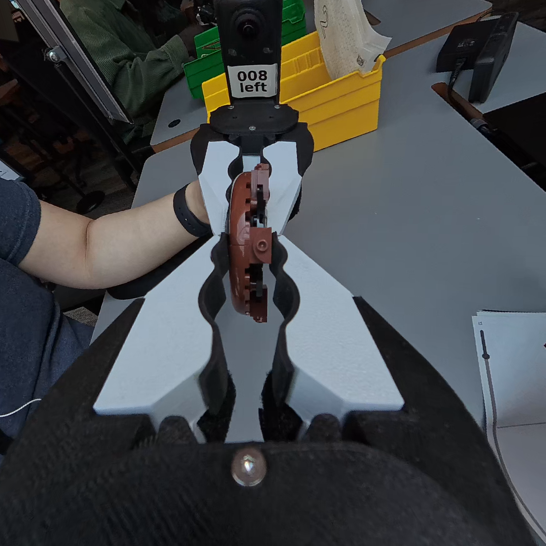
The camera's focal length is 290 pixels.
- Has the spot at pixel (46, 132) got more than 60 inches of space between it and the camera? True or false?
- true
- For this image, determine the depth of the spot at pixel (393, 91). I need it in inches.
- 20.2 inches
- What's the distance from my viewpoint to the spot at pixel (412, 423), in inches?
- 2.5 inches
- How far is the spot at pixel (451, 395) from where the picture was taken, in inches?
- 2.7 inches
